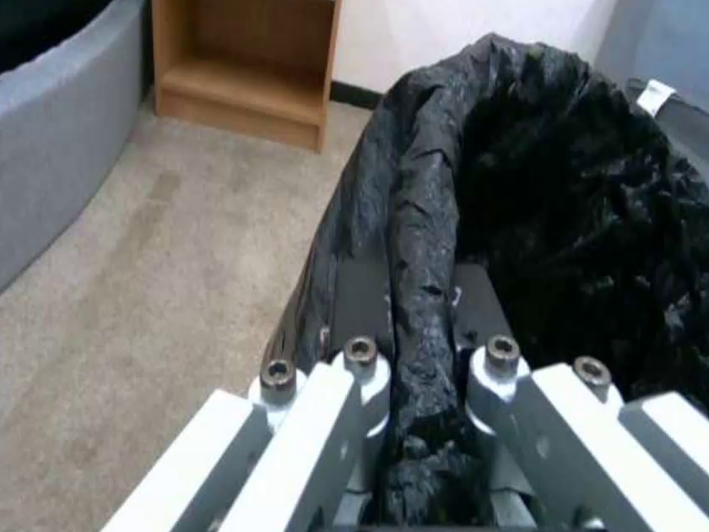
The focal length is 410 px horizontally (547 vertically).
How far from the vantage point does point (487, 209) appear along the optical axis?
0.193 metres

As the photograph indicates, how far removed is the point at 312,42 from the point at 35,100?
78.0cm

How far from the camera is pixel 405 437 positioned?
0.088 metres

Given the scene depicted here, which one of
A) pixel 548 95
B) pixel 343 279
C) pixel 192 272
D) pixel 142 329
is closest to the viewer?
pixel 343 279

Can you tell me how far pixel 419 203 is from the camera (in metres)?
0.116

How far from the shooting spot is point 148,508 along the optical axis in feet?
0.203

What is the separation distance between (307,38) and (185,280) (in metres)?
0.759

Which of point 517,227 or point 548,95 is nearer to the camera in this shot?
point 548,95

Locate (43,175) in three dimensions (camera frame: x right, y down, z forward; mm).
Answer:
(-441, -97, 590)

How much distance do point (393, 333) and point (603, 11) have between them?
57.31 inches

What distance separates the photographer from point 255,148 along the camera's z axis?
38.49 inches

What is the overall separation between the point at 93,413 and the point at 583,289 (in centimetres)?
50.9

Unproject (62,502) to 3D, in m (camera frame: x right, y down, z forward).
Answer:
(-0.287, 0.174, 0.411)

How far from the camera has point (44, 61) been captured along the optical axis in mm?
599

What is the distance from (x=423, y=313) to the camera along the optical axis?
0.330ft

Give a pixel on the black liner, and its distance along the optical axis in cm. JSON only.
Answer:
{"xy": [422, 290], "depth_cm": 10.4}

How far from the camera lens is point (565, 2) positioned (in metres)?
1.190

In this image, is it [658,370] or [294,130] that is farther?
[294,130]
